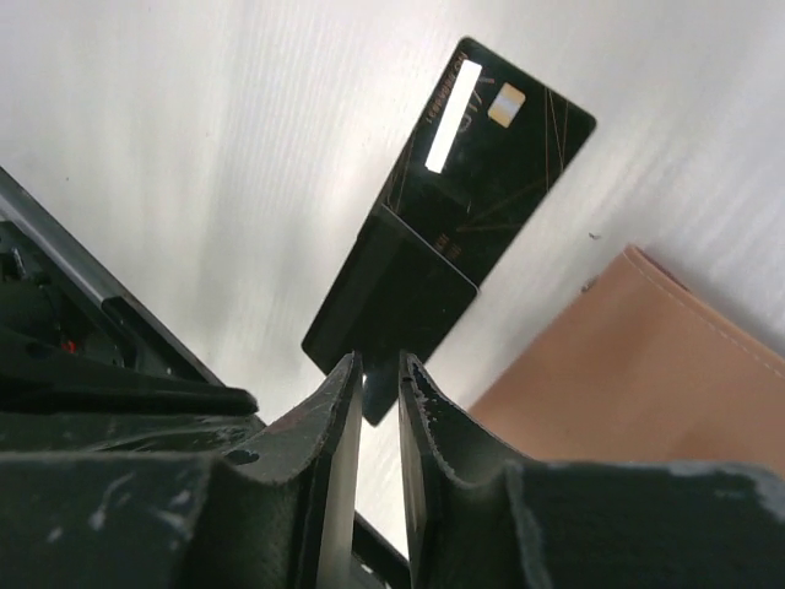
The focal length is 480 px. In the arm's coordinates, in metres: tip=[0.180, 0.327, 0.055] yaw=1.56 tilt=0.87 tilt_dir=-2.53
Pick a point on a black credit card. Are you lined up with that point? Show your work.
Black credit card: at (494, 138)
Where the gripper would land if lowered straight down: (444, 333)
Gap right in the picture ≈ 0.018 m
Gap up in the picture ≈ 0.070 m
Picture right, in the arm's axes = (cos(yaw), sin(yaw)) = (cos(1.56), sin(1.56)) = (0.011, 1.000)
Picture up, in the arm's axes = (-sin(yaw), cos(yaw)) = (-1.000, 0.011)
Move = gap right · picture right + gap up · picture up = 0.018 · (0.011, 1.000) + 0.070 · (-1.000, 0.011) = (-0.070, 0.019) m
Goal = tip + move = (0.180, 0.327) + (-0.070, 0.019) = (0.110, 0.346) m
Distance to move = √((-0.070)² + 0.019²) = 0.073 m
Lined up (within 0.02 m)? 0.073 ≥ 0.02, so no
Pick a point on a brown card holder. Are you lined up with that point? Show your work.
Brown card holder: at (639, 374)
Where the gripper would land if lowered straight down: (444, 333)
Gap right in the picture ≈ 0.069 m
Gap up in the picture ≈ 0.004 m
Picture right, in the arm's axes = (cos(yaw), sin(yaw)) = (cos(1.56), sin(1.56)) = (0.011, 1.000)
Picture up, in the arm's axes = (-sin(yaw), cos(yaw)) = (-1.000, 0.011)
Move = gap right · picture right + gap up · picture up = 0.069 · (0.011, 1.000) + 0.004 · (-1.000, 0.011) = (-0.003, 0.069) m
Goal = tip + move = (0.180, 0.327) + (-0.003, 0.069) = (0.177, 0.396) m
Distance to move = √((-0.003)² + 0.069²) = 0.069 m
Lined up (within 0.02 m)? 0.069 ≥ 0.02, so no
